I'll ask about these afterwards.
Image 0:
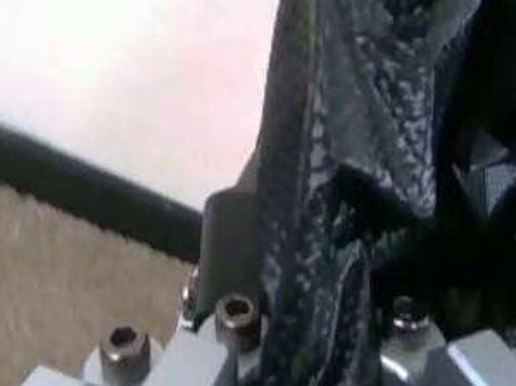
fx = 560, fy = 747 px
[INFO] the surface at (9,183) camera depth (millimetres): 473
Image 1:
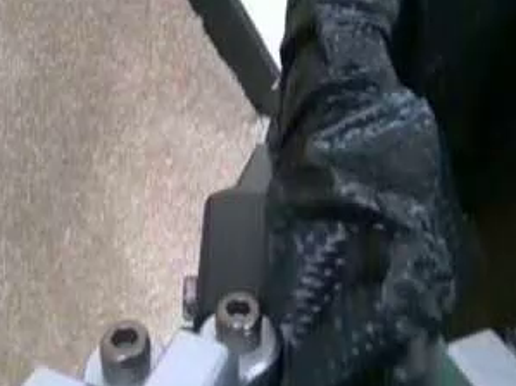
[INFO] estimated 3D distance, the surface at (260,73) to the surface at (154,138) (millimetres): 141
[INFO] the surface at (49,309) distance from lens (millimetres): 431
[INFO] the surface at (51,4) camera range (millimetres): 431
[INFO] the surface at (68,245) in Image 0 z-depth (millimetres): 488
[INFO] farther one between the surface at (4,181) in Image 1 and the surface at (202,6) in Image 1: surface at (202,6) in Image 1
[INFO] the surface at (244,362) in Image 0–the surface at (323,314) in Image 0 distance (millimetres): 15
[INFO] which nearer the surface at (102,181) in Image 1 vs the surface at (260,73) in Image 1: surface at (102,181) in Image 1
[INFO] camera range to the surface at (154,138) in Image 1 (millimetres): 522
